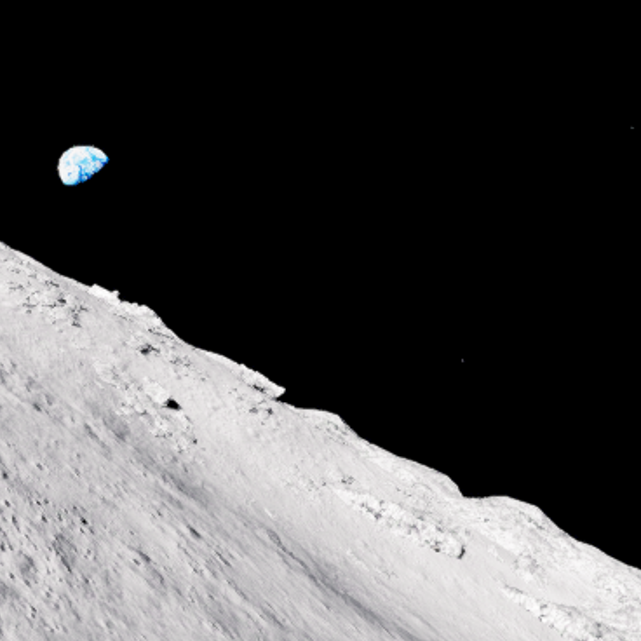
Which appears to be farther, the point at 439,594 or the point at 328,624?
the point at 439,594

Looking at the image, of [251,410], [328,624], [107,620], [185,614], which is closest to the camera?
[107,620]

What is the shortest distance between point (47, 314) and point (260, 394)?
2397cm

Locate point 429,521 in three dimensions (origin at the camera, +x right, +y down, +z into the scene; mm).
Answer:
(9521, 18211, 49598)

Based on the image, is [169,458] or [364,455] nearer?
[169,458]

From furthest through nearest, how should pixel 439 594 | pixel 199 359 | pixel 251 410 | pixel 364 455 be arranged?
pixel 364 455 → pixel 199 359 → pixel 251 410 → pixel 439 594

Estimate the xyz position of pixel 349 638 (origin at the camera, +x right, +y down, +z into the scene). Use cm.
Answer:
(118, 1378, 2323)

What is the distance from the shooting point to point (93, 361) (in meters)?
42.2

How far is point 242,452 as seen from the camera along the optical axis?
149 ft

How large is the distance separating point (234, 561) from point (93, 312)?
118 ft

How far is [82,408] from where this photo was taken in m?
33.9

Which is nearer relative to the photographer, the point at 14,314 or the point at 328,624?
the point at 328,624

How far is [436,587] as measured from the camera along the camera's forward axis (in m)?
41.9

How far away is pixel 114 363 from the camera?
4445 cm

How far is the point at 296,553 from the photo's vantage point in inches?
1301

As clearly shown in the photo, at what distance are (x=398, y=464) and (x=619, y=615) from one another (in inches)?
999

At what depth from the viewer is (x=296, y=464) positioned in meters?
49.5

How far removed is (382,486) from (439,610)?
18.2m

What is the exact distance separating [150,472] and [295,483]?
18544 millimetres

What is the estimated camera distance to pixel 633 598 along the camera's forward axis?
55.3 meters

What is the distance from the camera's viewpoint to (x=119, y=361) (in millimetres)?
45353

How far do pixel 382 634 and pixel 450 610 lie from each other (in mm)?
14463

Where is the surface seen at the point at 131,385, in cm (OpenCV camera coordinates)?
(-1505, 537, 4259)
